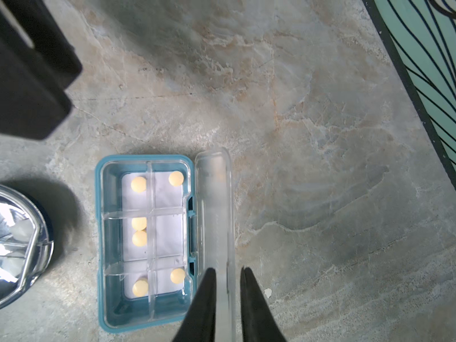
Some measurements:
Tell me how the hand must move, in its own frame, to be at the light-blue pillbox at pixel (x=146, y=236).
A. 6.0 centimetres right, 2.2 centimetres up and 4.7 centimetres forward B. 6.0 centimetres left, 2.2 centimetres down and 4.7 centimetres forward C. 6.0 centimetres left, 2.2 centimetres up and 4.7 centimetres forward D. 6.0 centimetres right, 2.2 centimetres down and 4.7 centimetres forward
B.
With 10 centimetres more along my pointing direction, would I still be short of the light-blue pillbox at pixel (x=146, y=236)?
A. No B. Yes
A.
